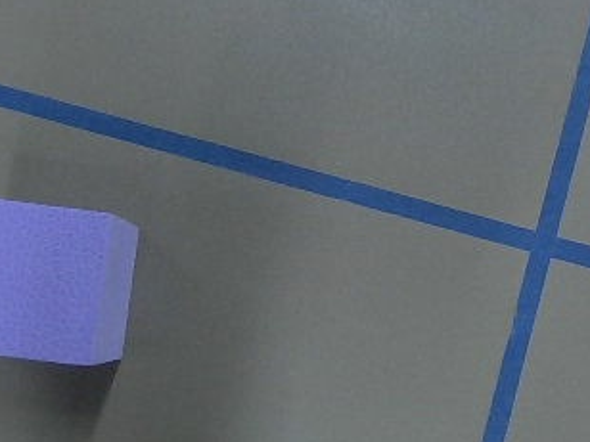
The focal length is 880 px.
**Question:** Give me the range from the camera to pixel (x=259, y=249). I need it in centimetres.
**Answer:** ~41.5 cm.

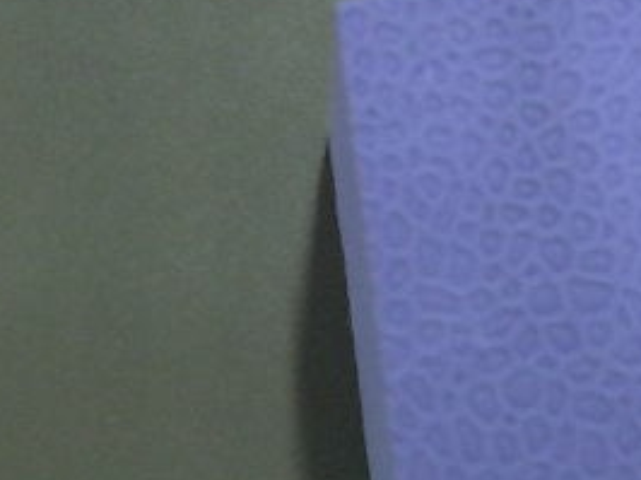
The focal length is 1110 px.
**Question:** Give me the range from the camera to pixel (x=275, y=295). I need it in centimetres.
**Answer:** ~18.3 cm.

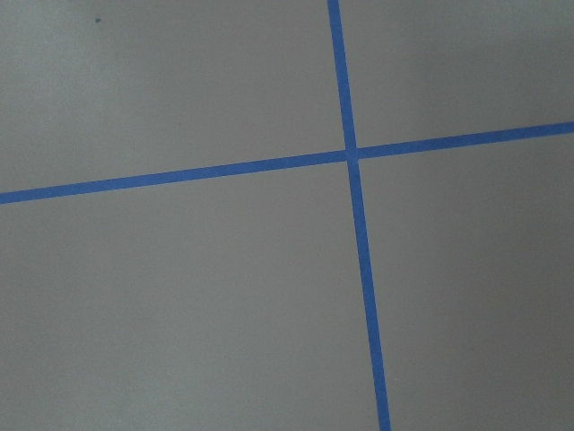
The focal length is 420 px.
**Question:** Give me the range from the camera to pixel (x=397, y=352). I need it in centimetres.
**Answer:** ~36.9 cm.

